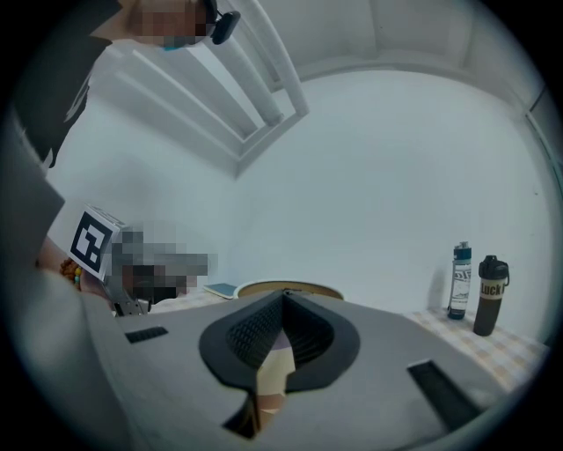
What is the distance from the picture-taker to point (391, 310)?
15.06 inches

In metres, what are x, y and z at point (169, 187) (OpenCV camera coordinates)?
(-0.542, -0.172, 0.502)

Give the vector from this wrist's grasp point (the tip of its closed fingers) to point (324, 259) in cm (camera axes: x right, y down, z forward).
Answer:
(18.1, 10.1, 43.6)

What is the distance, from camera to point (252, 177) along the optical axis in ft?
2.656

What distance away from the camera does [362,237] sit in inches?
19.43

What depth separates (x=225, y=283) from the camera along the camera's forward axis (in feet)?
2.436

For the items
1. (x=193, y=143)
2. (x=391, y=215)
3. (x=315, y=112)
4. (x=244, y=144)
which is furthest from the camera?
(x=244, y=144)

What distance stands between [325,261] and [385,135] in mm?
711

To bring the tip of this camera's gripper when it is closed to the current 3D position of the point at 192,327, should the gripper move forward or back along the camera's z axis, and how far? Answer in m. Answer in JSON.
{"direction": "back", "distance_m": 0.066}

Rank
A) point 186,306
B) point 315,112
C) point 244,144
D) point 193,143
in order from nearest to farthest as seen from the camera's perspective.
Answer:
point 186,306 → point 193,143 → point 315,112 → point 244,144

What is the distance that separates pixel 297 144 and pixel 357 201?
48.2 centimetres

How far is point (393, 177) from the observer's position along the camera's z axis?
0.473 meters

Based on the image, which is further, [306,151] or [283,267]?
[306,151]

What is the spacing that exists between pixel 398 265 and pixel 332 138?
68.9 centimetres

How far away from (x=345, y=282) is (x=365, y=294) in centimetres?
9.8

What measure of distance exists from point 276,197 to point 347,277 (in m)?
0.513

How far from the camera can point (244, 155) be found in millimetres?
887

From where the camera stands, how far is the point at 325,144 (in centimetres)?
63.8

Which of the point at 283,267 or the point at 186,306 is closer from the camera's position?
the point at 186,306

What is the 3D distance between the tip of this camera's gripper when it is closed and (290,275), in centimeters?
52.0

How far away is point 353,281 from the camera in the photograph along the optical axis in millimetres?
476

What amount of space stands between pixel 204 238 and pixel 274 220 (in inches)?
15.90

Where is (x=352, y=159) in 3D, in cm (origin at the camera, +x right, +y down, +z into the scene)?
(33.4, -31.0, 56.7)

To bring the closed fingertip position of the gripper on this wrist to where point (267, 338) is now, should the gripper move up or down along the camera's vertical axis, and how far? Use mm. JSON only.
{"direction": "down", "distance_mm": 31}

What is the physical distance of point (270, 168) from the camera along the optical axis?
29.93 inches

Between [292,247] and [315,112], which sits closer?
[292,247]

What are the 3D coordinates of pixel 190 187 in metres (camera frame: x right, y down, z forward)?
(-0.490, -0.191, 0.600)
